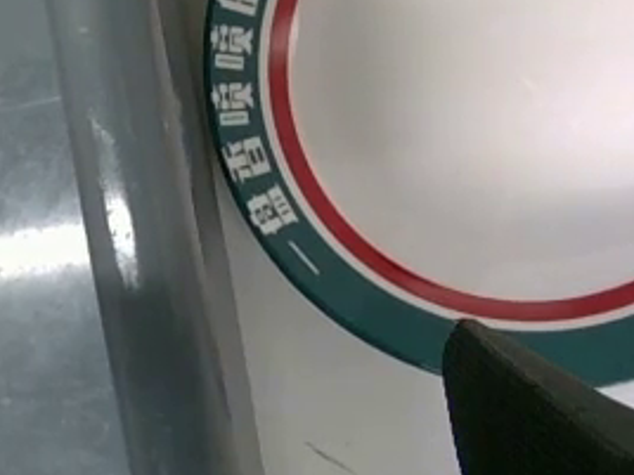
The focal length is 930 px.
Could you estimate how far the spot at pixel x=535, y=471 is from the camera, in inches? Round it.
I'd estimate 4 in.
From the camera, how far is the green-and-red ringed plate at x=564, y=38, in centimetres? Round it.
29 cm from the camera.
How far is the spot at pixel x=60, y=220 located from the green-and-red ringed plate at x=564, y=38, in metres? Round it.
Around 0.18 m.
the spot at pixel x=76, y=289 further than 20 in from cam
no
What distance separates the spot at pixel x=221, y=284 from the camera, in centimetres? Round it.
It's about 30 cm away.
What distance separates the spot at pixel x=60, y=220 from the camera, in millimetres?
Looks like 318 mm.
